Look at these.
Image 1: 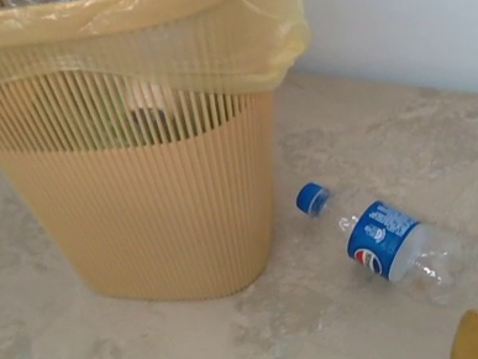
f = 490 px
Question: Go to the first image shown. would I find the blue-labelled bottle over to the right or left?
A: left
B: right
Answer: B

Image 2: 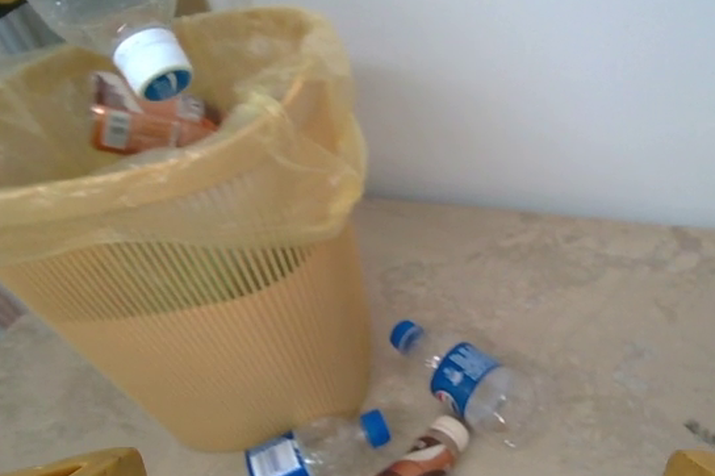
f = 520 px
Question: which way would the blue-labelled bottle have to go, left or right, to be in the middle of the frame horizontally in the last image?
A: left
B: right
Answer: A

